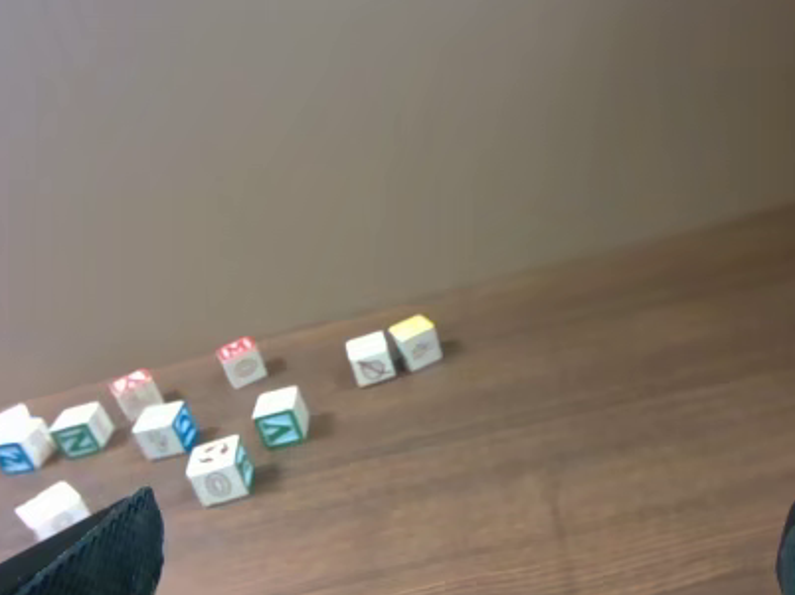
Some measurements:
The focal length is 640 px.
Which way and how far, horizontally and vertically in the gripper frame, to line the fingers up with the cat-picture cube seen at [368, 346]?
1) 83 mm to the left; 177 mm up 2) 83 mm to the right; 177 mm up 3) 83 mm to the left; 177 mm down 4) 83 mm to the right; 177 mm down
3
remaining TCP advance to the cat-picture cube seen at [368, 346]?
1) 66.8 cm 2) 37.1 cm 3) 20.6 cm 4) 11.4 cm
2
